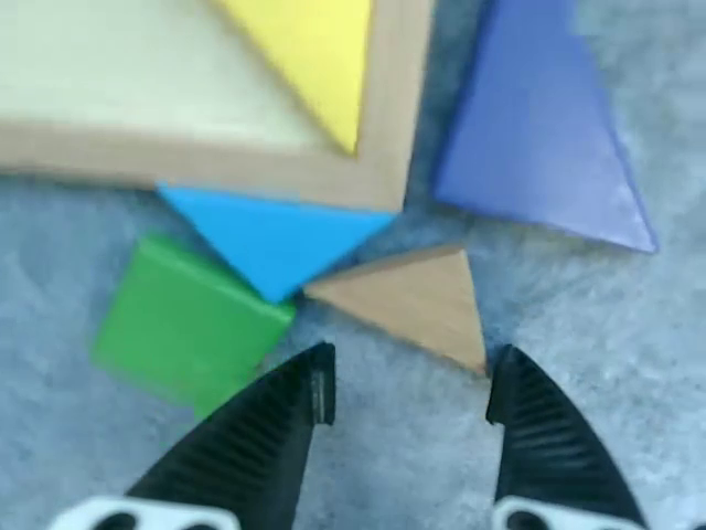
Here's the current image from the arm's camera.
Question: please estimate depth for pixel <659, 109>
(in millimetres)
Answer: 97mm.

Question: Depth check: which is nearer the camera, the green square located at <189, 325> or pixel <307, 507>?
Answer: The green square located at <189, 325>.

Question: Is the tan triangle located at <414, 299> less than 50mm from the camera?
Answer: No.

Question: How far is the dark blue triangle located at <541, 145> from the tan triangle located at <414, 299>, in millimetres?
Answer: 40mm.

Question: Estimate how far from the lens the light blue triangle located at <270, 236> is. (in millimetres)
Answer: 105mm.

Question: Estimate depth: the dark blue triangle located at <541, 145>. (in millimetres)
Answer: 95mm.

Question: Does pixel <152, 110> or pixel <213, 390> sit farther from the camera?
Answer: Pixel <213, 390>.

